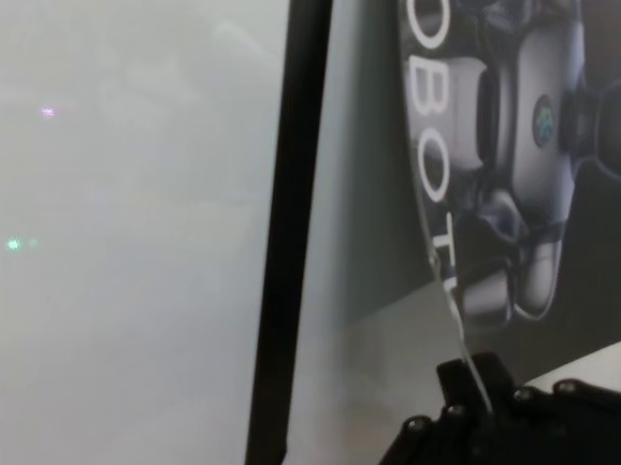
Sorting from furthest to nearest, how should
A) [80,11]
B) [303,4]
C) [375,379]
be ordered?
[375,379] → [303,4] → [80,11]

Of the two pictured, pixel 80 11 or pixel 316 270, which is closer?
pixel 80 11

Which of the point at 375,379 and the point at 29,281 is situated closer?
the point at 29,281

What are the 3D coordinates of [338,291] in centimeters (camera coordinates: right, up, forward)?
(0.8, -1.7, 18.4)

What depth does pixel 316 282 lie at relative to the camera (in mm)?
176

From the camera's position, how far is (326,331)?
7.17 inches

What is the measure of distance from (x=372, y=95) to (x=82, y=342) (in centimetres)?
9.6

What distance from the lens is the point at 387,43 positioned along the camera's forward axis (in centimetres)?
17.1

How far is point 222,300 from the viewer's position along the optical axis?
0.152 meters

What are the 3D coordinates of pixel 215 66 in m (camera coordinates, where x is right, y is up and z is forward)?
(-0.020, 0.035, 0.139)

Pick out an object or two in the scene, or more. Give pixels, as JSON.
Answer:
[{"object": "curled poster", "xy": [528, 126]}]

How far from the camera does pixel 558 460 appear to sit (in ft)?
0.453

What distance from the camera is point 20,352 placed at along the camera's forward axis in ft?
0.392

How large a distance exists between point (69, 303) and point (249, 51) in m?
0.066

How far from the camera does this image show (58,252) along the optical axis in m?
0.121

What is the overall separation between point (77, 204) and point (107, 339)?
0.093 ft

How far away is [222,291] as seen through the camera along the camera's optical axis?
0.151 metres

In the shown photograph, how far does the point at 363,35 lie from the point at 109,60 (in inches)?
2.82
